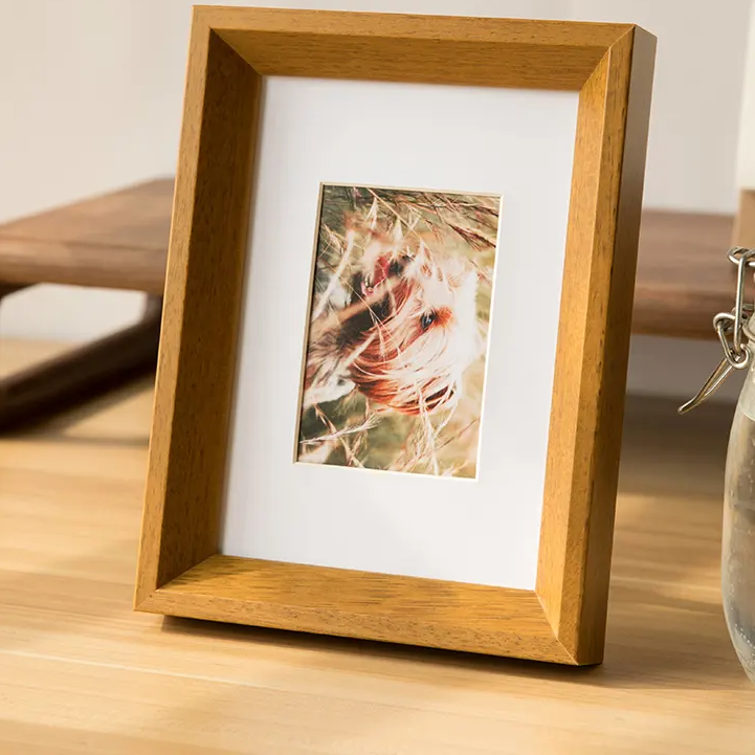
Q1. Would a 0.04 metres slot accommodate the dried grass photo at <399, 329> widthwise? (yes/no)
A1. No

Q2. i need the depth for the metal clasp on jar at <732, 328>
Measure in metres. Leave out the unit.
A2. 0.605

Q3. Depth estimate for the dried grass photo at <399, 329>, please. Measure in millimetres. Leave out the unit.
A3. 610

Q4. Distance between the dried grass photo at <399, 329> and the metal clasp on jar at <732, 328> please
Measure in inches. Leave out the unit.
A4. 4.6

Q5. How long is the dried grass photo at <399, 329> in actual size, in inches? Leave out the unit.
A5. 3.9

